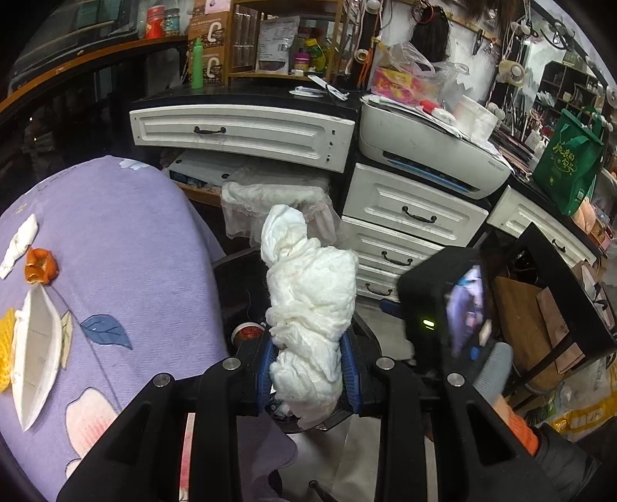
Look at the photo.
Operator: Between the spot at (233, 333) and the spot at (269, 243), which is further from where the shot was taken?
Robot: The spot at (233, 333).
Operator: Estimate the camera's range to the spot at (218, 123). I need it in cm.
Robot: 54.8 centimeters.
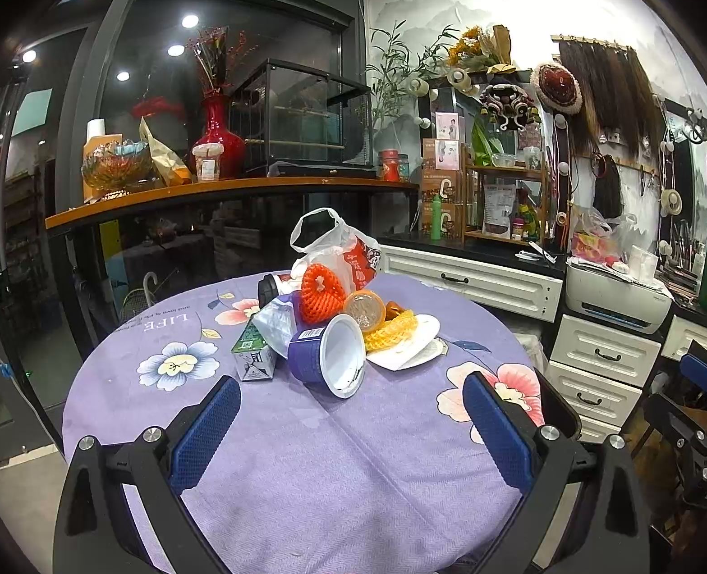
Operator: Between the spot at (314, 389) and the spot at (269, 456), which is further from where the shot was taken?
Robot: The spot at (314, 389).
Operator: Estimate the camera's range to the spot at (245, 168). I need it in cm.
Robot: 98.5 centimeters.
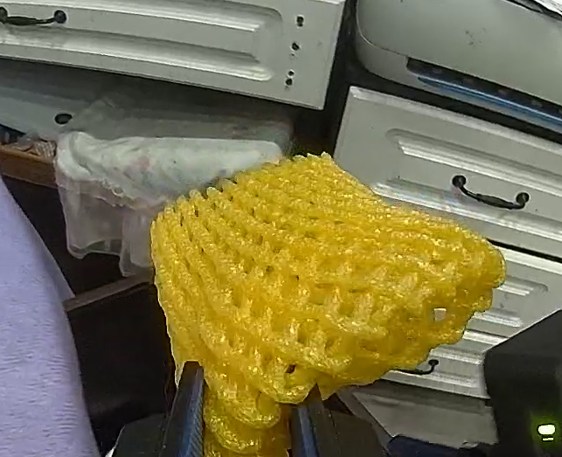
Operator: Between the spot at (423, 6) and the spot at (313, 266), which is further from where the shot was taken?
Robot: The spot at (423, 6).
Operator: Estimate the camera's range to the spot at (496, 311). I need it in cm.
Robot: 79.6 centimeters.
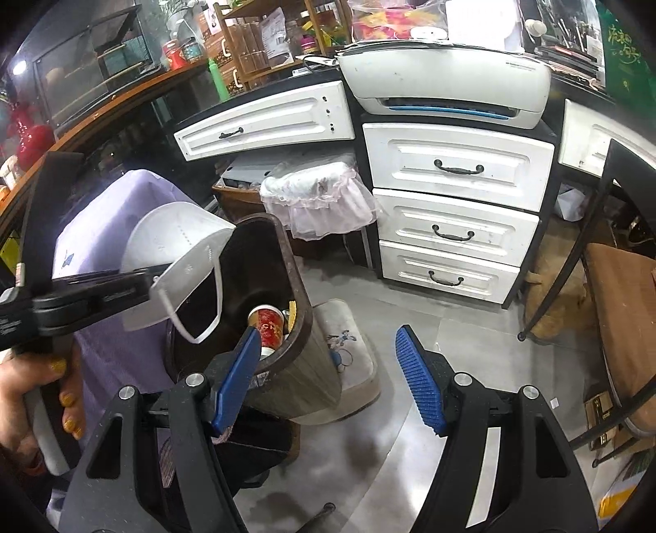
Operator: Between the spot at (520, 117) and the spot at (153, 280), which is further from where the shot was taken?
Robot: The spot at (520, 117).
Operator: Estimate the camera's range to the spot at (178, 283). I need it in cm.
Robot: 14.7 centimeters.
